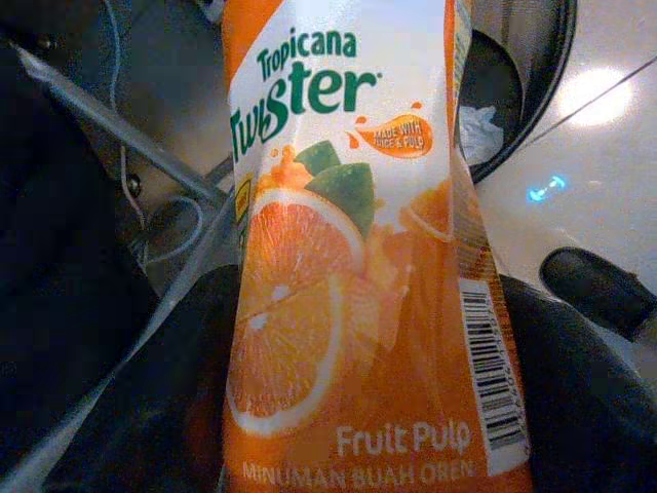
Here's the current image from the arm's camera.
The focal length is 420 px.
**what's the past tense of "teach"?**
Taught

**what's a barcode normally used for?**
It's scanned to identify a product, for example at a checkout.

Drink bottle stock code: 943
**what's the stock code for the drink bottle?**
943

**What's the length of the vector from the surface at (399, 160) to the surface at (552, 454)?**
0.05 metres

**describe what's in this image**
A close-up of an orange Tropicana Twister Fruit Pulp drink bottle, with dark shapes, cables and a shiny light-coloured floor behind it.

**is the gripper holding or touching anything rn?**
I can't tell for sure, as the drink bottle is right in front of the camera but no contact with the gripper is clearly visible.

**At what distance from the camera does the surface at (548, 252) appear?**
0.51 metres

